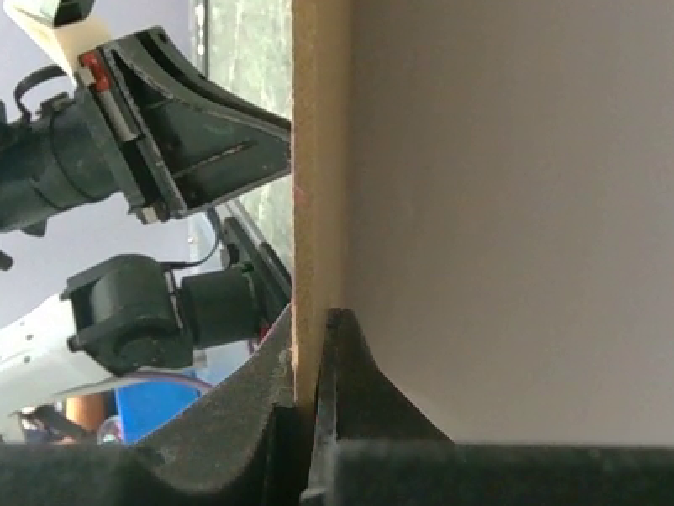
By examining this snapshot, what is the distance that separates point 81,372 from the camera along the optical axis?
0.559 meters

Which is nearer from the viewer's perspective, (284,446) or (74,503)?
(74,503)

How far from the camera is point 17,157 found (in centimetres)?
41.0

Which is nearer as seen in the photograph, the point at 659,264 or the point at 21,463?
the point at 21,463

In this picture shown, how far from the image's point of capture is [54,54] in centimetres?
38.7

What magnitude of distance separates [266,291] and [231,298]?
2.9cm

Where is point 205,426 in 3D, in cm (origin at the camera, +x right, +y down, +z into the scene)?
(-1.5, 2.0, 8.6)

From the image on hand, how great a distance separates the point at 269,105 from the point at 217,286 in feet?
0.507

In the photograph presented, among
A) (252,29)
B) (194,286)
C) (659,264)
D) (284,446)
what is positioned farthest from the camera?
(194,286)

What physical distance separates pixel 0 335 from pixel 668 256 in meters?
0.507

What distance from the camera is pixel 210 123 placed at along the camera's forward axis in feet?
1.311

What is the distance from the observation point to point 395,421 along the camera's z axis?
88 mm

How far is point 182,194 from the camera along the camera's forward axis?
0.411 m

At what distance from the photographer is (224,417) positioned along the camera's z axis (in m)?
0.088

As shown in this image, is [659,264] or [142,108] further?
[142,108]

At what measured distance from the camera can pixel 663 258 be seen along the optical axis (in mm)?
211

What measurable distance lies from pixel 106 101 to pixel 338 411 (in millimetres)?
338

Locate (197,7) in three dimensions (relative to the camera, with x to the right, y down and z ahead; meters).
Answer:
(-0.133, -0.235, 0.692)

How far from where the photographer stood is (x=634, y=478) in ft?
0.109

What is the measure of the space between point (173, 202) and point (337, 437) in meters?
0.339

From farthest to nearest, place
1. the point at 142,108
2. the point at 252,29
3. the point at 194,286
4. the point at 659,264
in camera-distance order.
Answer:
the point at 194,286 → the point at 252,29 → the point at 142,108 → the point at 659,264

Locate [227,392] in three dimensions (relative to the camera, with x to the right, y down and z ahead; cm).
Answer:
(-1.4, 1.8, 9.8)

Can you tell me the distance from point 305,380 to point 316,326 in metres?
0.015
